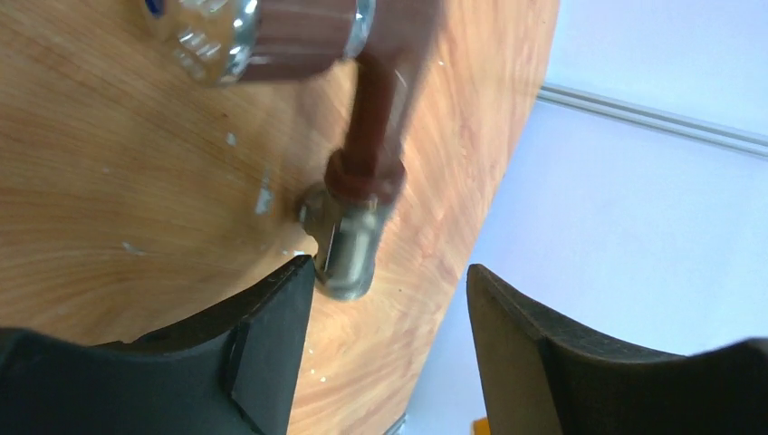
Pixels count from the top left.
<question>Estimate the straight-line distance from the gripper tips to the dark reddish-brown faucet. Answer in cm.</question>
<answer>9.8 centimetres</answer>
